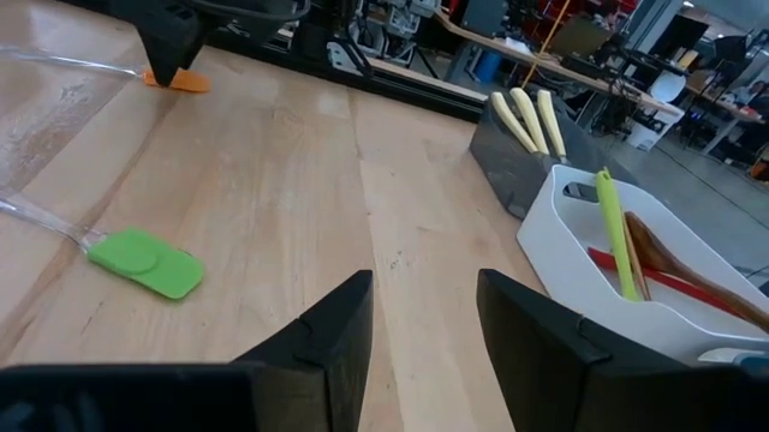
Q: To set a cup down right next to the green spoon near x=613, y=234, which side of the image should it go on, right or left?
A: right
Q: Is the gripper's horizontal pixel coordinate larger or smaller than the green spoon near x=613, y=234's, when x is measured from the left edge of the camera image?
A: smaller
